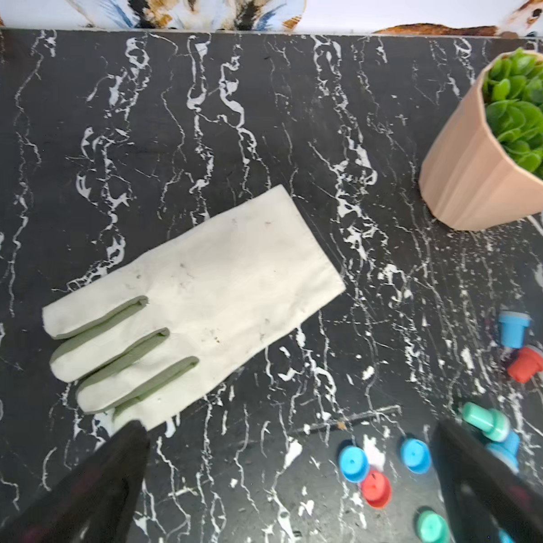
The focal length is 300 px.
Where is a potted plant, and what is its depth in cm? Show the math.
Pixel: (491, 178)
Edge pixels: (486, 68), (537, 211)
Apparent size = sqrt((537 - 486)**2 + (211 - 68)**2) = 152 px
Actual size ~ 12.7 cm
Distance = focal length * actual size / apparent size = 300 * 12.7 / 152 = 25.1 cm
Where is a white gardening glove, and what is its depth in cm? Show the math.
Pixel: (222, 289)
Edge pixels: (155, 248), (225, 378)
Apparent size = sqrt((225 - 155)**2 + (378 - 248)**2) = 148 px
Actual size ~ 13.4 cm
Distance = focal length * actual size / apparent size = 300 * 13.4 / 148 = 27.2 cm
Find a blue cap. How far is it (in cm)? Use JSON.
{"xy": [416, 451], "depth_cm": 28.6}
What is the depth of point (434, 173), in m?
0.329
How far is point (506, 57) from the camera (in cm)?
26.9
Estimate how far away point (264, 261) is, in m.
0.308
